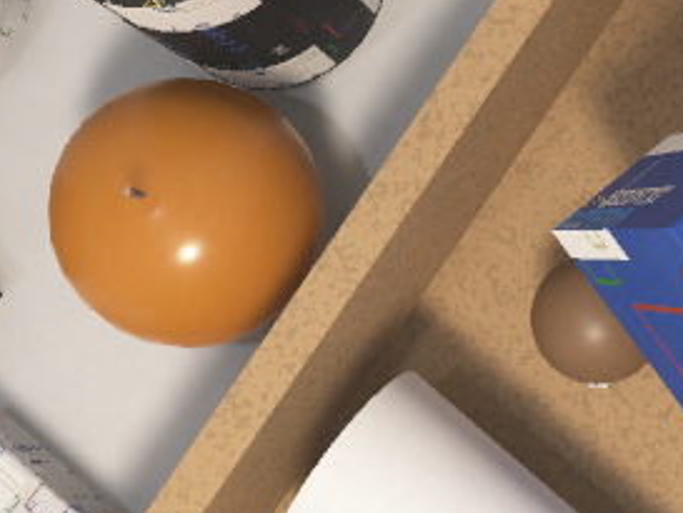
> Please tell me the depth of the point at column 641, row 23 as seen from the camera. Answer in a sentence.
The scene depth at the point at column 641, row 23 is 49.8 centimeters.
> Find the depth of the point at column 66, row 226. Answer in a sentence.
Looking through the camera, the point at column 66, row 226 is about 47.0 centimeters away.
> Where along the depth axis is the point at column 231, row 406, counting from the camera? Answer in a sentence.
As far as I can tell, the point at column 231, row 406 is 44.4 centimeters from the camera.
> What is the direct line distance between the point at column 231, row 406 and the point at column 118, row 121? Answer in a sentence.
The direct distance between the point at column 231, row 406 and the point at column 118, row 121 works out to 8.8 centimeters.
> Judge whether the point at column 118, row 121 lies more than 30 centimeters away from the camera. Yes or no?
yes
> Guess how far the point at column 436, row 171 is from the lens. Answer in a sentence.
The point at column 436, row 171 lies at roughly 43.6 centimeters from the camera.
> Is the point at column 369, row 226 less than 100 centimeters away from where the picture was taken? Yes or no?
yes
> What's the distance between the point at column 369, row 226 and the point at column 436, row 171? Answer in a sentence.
Measured in 3D, the distance from the point at column 369, row 226 to the point at column 436, row 171 is 2.4 centimeters.
